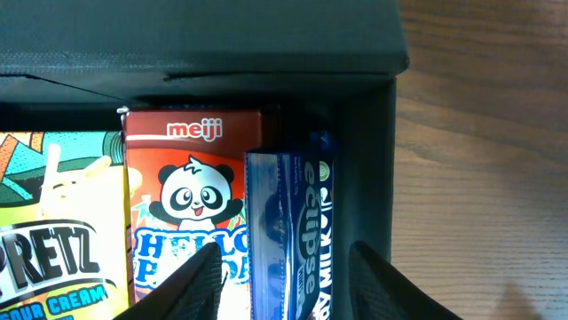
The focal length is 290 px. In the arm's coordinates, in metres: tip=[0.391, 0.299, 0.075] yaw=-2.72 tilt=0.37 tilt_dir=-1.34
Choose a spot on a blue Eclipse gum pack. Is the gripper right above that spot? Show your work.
Blue Eclipse gum pack: at (282, 200)
Spot straight below the gripper: (277, 246)
Error right in the picture ≈ 0.001 m
Error up in the picture ≈ 0.018 m
Picture right, in the arm's axes = (cos(yaw), sin(yaw)) = (cos(-2.72), sin(-2.72)) = (-0.912, -0.409)
Picture up, in the arm's axes = (-sin(yaw), cos(yaw)) = (0.409, -0.912)
Move = error right × picture right + error up × picture up = 0.001 × (-0.912, -0.409) + 0.018 × (0.409, -0.912) = (0.006, -0.017) m
Goal = tip + move = (0.391, 0.299) + (0.006, -0.017) = (0.397, 0.282) m
Length of the move = √(0.006² + (-0.017)²) = 0.018 m
Lined up (within 0.02 m)? 0.018 < 0.02, so yes
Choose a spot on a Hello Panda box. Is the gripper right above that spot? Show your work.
Hello Panda box: at (188, 145)
Spot straight below the gripper: (277, 246)
Error right in the picture ≈ -0.038 m
Error up in the picture ≈ 0.038 m
Picture right, in the arm's axes = (cos(yaw), sin(yaw)) = (cos(-2.72), sin(-2.72)) = (-0.912, -0.409)
Picture up, in the arm's axes = (-sin(yaw), cos(yaw)) = (0.409, -0.912)
Move = error right × picture right + error up × picture up = -0.038 × (-0.912, -0.409) + 0.038 × (0.409, -0.912) = (0.050, -0.019) m
Goal = tip + move = (0.391, 0.299) + (0.050, -0.019) = (0.441, 0.280) m
Length of the move = √(0.050² + (-0.019)²) = 0.053 m
Lined up (within 0.02 m)? 0.053 ≥ 0.02, so no
